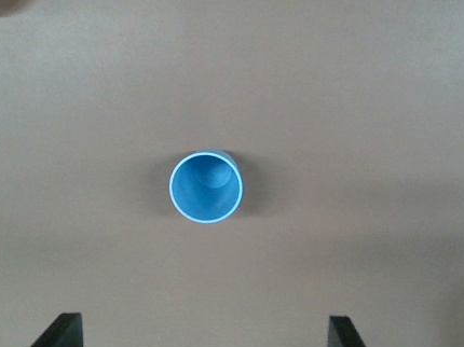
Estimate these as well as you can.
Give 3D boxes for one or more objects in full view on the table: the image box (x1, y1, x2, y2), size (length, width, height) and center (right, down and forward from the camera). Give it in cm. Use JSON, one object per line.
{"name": "blue cup", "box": [169, 150, 243, 223], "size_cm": [8.0, 6.4, 9.3], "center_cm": [-2.9, 1.2, 51.0]}

